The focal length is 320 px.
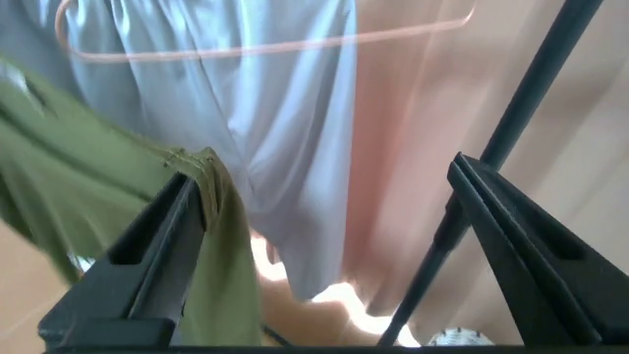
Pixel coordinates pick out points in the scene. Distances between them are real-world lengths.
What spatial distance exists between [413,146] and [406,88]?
0.381 feet

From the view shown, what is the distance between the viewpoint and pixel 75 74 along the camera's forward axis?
0.364 metres

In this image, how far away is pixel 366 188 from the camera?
0.728m

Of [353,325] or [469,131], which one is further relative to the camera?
[353,325]

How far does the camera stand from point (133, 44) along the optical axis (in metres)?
0.370

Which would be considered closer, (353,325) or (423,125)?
(423,125)

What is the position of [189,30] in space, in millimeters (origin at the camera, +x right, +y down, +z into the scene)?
(-145, -172, 373)

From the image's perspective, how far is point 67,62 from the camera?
1.165 ft

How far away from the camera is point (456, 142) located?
1.910 feet

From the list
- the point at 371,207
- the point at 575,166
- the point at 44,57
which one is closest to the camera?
the point at 44,57

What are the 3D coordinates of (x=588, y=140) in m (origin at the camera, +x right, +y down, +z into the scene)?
(0.434, -0.059, 0.497)

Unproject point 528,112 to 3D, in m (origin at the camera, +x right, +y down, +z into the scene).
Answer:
(0.151, -0.045, 0.222)

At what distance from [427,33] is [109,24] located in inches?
17.26

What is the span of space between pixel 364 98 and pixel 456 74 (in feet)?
0.548

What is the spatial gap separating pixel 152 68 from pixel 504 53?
0.491 metres

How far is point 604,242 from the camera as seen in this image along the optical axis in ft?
1.871

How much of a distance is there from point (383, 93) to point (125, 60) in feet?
1.357

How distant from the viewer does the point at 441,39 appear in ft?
1.634

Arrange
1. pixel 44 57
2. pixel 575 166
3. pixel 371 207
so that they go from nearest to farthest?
pixel 44 57 < pixel 575 166 < pixel 371 207

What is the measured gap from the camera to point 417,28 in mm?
504

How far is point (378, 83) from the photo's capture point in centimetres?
58.1

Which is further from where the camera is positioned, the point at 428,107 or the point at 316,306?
the point at 316,306

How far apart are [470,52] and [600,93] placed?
191 mm
